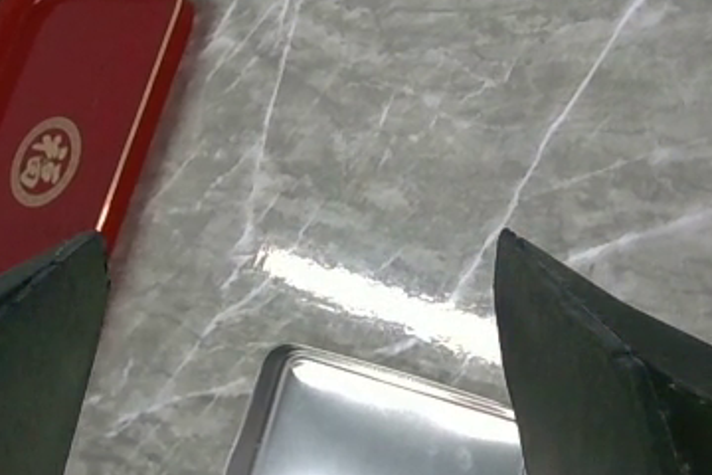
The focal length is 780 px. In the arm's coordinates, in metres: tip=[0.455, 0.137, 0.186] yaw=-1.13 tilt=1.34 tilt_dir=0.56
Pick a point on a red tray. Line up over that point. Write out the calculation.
Red tray: at (42, 145)
Spot straight below the gripper: (535, 381)
Offset right in the picture ≈ -0.275 m
Offset up in the picture ≈ 0.156 m
Picture right, in the arm's axes = (cos(yaw), sin(yaw)) = (cos(-1.13), sin(-1.13)) = (0.427, -0.904)
Picture up, in the arm's axes = (-sin(yaw), cos(yaw)) = (0.904, 0.427)
Move = offset right × picture right + offset up × picture up = -0.275 × (0.427, -0.904) + 0.156 × (0.904, 0.427) = (0.024, 0.315) m
Goal = tip + move = (0.455, 0.137) + (0.024, 0.315) = (0.479, 0.452) m
Length of the move = √(0.024² + 0.315²) = 0.316 m
Lined up before the move (within 0.02 m)? 0.316 ≥ 0.02, so no
